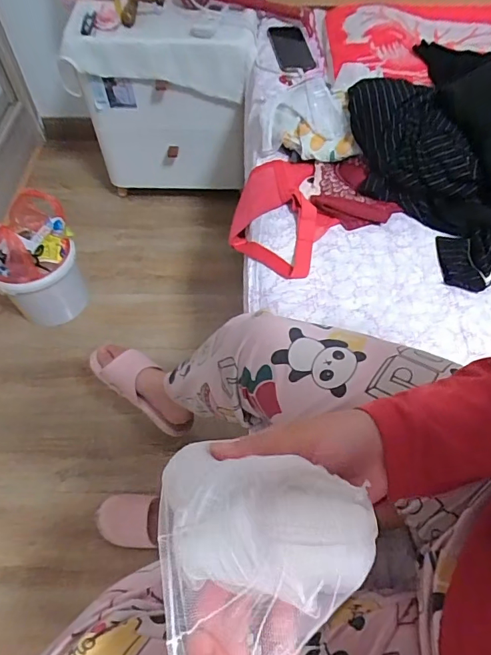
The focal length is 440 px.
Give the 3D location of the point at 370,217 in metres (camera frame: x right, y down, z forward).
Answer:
(0.209, -0.183, 0.737)

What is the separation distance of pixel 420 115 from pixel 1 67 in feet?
3.833

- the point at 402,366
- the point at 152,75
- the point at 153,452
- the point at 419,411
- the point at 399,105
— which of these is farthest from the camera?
the point at 152,75

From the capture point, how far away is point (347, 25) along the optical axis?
0.983 meters

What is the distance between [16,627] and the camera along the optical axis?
0.759m

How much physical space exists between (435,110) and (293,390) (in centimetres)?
55.9

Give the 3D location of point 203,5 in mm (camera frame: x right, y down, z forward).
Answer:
(-94, -727, 1025)

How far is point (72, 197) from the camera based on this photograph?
4.341 feet

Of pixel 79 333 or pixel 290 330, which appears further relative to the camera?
pixel 79 333

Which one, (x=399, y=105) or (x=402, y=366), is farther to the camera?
(x=399, y=105)

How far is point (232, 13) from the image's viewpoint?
1006 mm

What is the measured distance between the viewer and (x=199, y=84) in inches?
40.48

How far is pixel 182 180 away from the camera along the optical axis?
126.4 centimetres

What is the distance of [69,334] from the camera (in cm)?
106.6

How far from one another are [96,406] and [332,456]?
83.7 cm

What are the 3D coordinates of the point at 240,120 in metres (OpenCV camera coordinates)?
(-0.011, -0.510, 1.110)

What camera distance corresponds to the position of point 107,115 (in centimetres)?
110.4

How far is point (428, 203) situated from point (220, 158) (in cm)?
65.2

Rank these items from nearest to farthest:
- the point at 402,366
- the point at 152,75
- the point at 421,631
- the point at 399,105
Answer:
1. the point at 421,631
2. the point at 402,366
3. the point at 399,105
4. the point at 152,75

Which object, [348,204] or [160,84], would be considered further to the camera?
[160,84]

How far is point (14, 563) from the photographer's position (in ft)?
2.670

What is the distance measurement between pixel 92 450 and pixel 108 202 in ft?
2.421

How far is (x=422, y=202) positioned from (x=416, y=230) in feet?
0.149
